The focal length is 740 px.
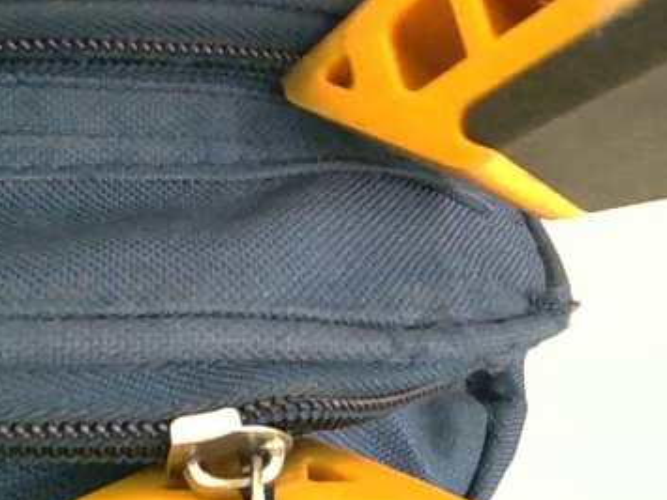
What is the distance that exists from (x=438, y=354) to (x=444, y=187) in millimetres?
24

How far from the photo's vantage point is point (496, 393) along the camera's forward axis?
141 millimetres

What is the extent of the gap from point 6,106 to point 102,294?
26 millimetres

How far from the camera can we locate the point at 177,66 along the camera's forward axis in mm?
91

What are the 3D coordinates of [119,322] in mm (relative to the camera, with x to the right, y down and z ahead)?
(-23, 8, 77)

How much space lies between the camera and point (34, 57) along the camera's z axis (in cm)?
8.4

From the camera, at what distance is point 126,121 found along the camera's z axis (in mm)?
87

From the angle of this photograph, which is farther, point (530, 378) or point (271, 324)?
point (530, 378)

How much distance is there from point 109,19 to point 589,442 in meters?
0.252

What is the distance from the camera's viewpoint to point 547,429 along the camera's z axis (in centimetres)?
27.5

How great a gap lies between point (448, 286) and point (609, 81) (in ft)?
0.126

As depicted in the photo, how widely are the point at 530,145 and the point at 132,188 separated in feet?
0.147

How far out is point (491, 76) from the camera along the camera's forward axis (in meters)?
0.074

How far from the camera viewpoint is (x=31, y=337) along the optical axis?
0.074m

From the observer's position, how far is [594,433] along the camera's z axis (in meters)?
0.287

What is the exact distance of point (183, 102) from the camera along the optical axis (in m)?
0.091

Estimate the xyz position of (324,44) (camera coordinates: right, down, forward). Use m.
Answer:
(-0.001, -0.026, 0.093)

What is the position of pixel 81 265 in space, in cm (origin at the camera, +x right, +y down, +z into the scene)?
(-2.8, 0.2, 7.9)

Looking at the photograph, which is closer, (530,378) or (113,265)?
(113,265)

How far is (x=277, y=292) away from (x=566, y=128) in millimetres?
35
